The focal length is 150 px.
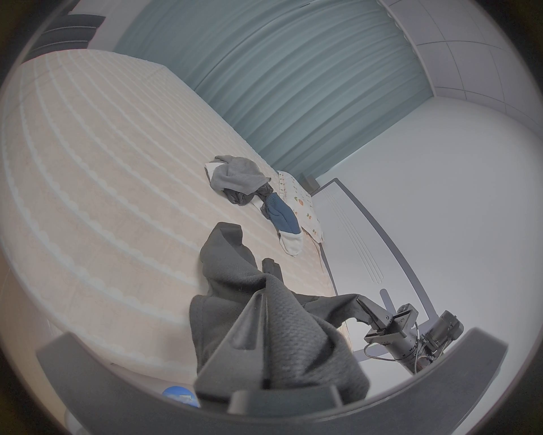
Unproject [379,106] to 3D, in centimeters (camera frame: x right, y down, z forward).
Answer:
(126.3, -127.5, 119.3)

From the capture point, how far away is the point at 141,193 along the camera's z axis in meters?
0.25

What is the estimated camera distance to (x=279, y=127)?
1.41 metres

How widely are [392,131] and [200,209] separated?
208.1cm

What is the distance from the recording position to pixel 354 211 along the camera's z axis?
103.5cm

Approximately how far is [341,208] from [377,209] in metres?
0.30

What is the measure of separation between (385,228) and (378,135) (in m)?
1.37

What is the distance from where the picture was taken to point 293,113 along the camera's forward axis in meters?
1.32

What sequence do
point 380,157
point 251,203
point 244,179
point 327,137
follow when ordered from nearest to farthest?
1. point 244,179
2. point 251,203
3. point 380,157
4. point 327,137

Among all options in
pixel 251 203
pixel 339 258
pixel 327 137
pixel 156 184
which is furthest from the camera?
pixel 327 137

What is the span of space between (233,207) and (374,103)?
1939mm

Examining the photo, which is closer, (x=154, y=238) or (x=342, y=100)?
(x=154, y=238)

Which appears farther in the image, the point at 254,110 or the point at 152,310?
the point at 254,110

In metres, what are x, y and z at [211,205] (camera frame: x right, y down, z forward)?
(-0.175, -0.034, 0.413)

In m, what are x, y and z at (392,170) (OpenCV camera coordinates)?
(1.048, -0.397, 0.997)

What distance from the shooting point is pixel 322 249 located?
102.3 cm

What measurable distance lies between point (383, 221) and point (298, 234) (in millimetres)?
676

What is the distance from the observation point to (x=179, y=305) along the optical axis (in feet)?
0.66

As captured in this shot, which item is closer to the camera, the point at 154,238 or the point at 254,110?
the point at 154,238

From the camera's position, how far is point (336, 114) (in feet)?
4.29

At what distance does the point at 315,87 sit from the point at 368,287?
1756 millimetres

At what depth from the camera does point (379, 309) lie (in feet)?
0.56

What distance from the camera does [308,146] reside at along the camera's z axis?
156.4 cm
